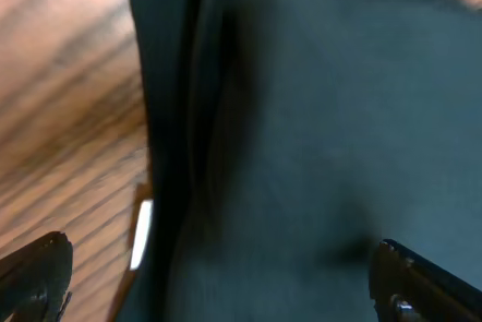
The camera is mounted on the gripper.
From the wrist camera view, how far is the dark fabric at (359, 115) from the fingertips? [cm] Just the number.
7.6
